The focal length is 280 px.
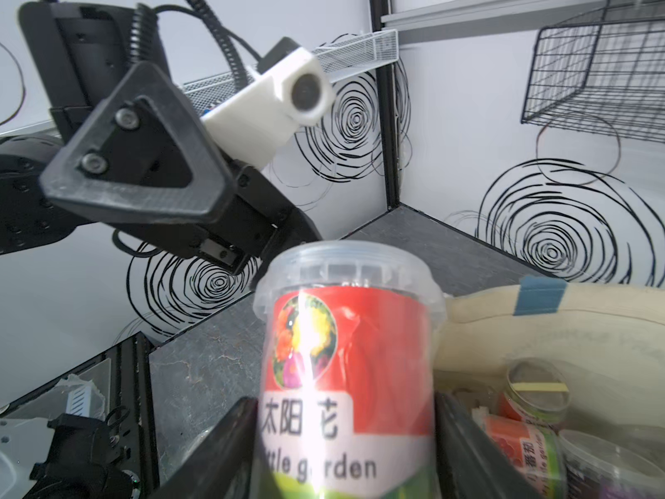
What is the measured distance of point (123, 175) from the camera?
0.405 feet

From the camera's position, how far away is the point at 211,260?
0.197 m

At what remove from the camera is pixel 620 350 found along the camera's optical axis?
0.252 meters

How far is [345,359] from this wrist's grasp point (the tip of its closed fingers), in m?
0.029

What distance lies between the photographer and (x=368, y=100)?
0.706 metres

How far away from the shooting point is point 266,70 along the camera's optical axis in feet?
0.573

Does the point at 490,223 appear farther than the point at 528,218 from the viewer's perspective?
Yes

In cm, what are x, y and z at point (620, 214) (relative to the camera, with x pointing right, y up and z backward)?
(46.9, 5.3, -43.1)

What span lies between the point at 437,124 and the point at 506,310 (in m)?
0.537

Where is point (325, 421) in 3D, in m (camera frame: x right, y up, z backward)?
(-0.002, -0.041, -0.073)

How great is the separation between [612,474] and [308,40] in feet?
2.354

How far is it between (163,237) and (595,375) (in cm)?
40.1

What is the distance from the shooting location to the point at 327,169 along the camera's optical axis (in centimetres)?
72.1

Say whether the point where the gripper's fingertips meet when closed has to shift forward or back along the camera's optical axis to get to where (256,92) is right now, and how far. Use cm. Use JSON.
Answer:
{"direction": "forward", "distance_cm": 7.4}

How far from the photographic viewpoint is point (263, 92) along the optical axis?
6.71 inches

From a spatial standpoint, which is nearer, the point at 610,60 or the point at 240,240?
the point at 240,240

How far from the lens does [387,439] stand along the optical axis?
0.072 metres

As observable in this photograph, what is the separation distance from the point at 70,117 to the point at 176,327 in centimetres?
59.0

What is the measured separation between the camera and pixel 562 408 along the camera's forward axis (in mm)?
249

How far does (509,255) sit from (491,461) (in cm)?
63.2

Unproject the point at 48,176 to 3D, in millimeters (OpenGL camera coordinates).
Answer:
(-112, 27, -115)

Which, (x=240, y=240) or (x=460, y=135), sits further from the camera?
(x=460, y=135)

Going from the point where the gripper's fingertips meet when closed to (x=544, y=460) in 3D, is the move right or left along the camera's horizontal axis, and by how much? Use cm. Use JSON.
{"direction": "right", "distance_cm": 17.1}

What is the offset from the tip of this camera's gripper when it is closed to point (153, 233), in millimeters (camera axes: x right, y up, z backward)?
(-99, 58, -56)

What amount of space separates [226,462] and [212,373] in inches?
20.18

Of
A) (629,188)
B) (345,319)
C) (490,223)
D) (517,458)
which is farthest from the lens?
(490,223)

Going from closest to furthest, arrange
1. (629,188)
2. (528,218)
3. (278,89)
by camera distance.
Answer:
(278,89) < (629,188) < (528,218)
